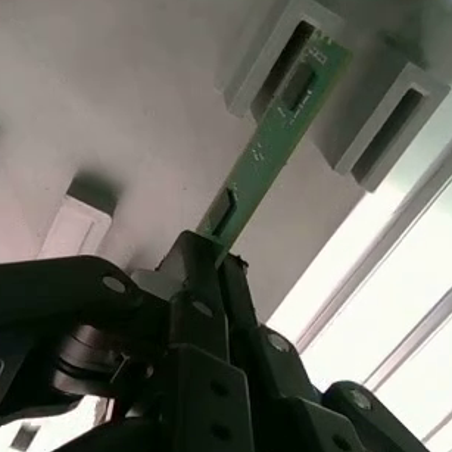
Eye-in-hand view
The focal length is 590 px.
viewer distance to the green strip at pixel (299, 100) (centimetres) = 15
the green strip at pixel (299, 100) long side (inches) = 2
